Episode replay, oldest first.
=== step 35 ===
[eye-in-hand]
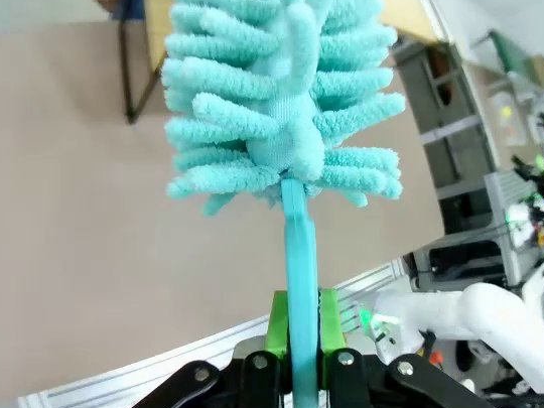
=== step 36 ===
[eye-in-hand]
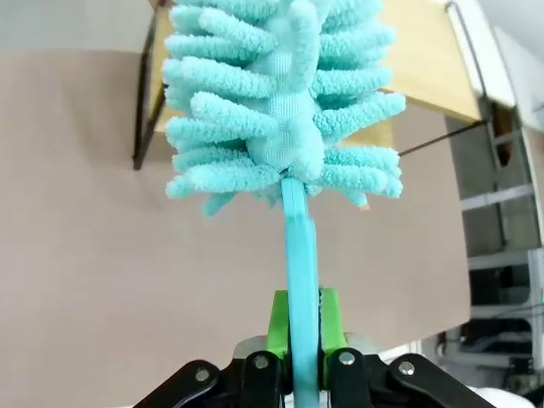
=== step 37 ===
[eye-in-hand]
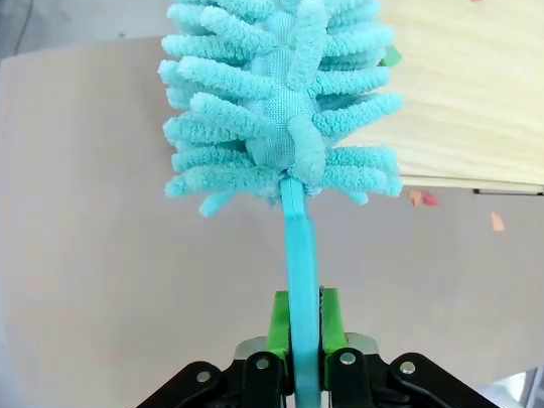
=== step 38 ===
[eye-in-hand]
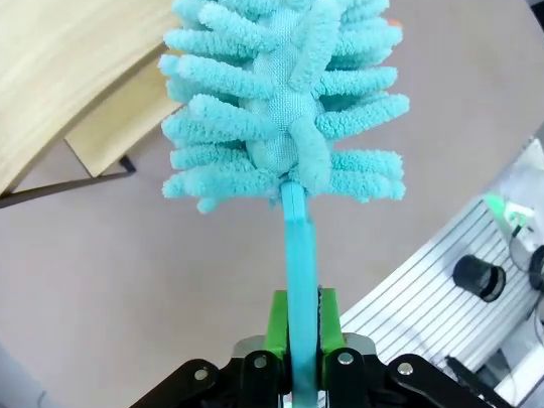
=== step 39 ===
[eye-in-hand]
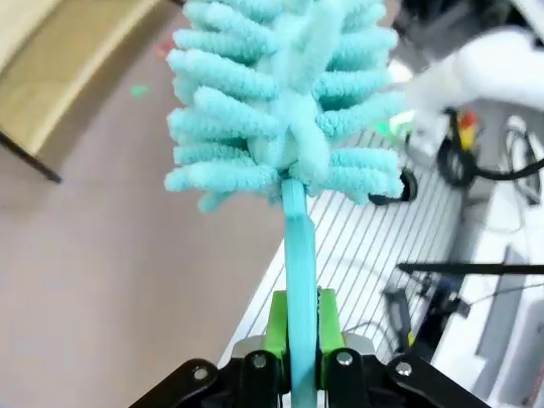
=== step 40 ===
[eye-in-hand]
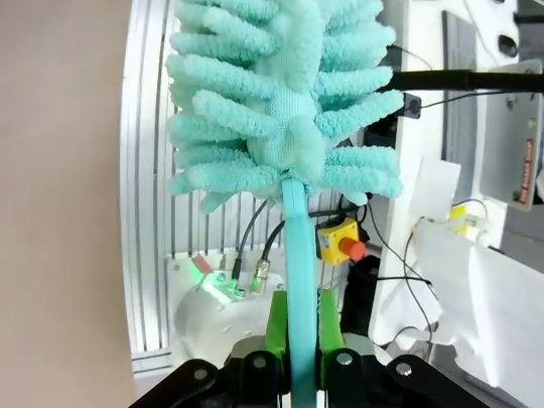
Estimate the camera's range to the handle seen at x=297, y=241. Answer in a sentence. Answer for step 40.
Looking through the camera, the handle seen at x=297, y=241 is about 11.1 centimeters away.
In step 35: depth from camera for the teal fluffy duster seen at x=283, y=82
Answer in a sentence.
Looking through the camera, the teal fluffy duster seen at x=283, y=82 is about 9.9 centimeters away.
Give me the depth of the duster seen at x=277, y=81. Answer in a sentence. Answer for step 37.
Looking through the camera, the duster seen at x=277, y=81 is about 10.2 centimeters away.
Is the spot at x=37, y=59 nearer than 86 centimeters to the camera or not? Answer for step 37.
Yes
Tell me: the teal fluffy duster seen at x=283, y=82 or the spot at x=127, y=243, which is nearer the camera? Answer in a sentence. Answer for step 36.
Comparing the teal fluffy duster seen at x=283, y=82 with the spot at x=127, y=243, the nearer to the camera is the teal fluffy duster seen at x=283, y=82.
